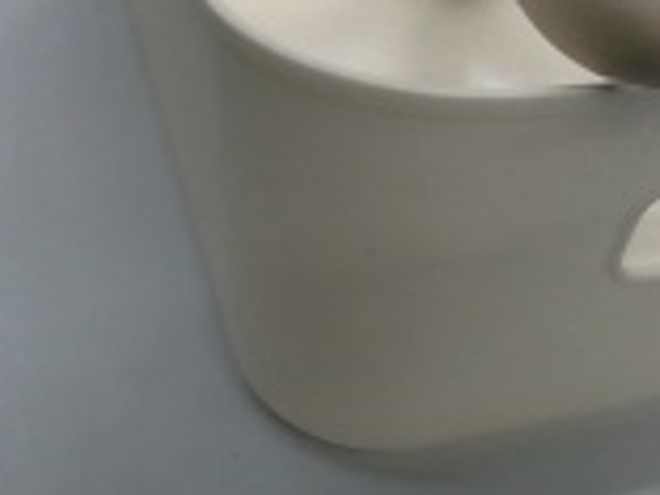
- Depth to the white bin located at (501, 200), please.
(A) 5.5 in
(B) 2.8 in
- (A) 5.5 in
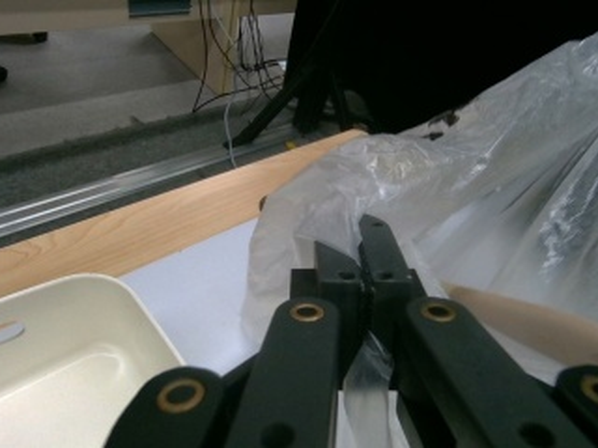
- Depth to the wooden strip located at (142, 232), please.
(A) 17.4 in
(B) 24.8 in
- (A) 17.4 in
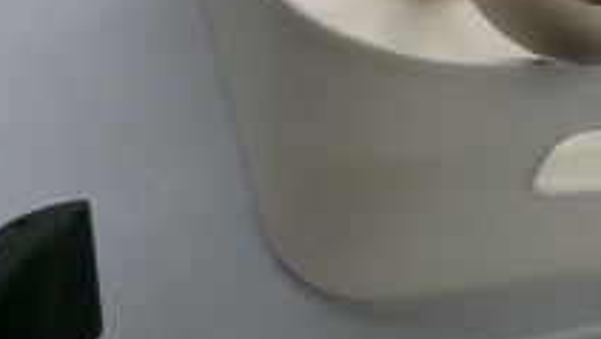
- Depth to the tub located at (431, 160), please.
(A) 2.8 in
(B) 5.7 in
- (B) 5.7 in
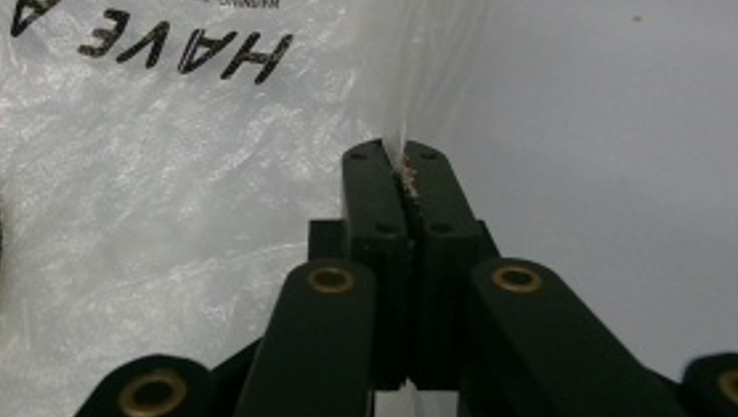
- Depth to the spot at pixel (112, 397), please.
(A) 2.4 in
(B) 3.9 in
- (A) 2.4 in
